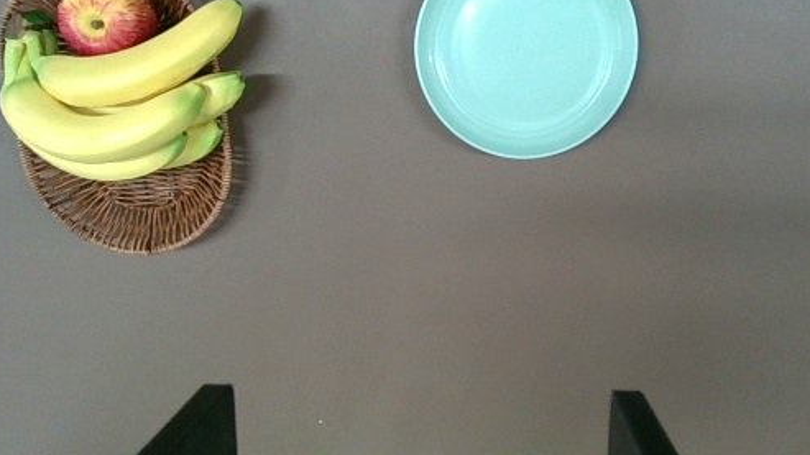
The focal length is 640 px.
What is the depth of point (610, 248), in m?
0.640
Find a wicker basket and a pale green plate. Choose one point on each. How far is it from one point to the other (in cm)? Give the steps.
Wicker basket: at (130, 220), depth ≈ 63.3 cm
Pale green plate: at (524, 45), depth ≈ 58.8 cm
Difference across the image ≈ 42.3 cm
Depth difference = 63.3 - 58.8 = 4.5 cm
Straight-line distance = √(difference across the image² + depth difference²) = √(42.3² + 4.5²) = 42.5 cm
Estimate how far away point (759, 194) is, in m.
0.621
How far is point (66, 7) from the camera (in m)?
0.524
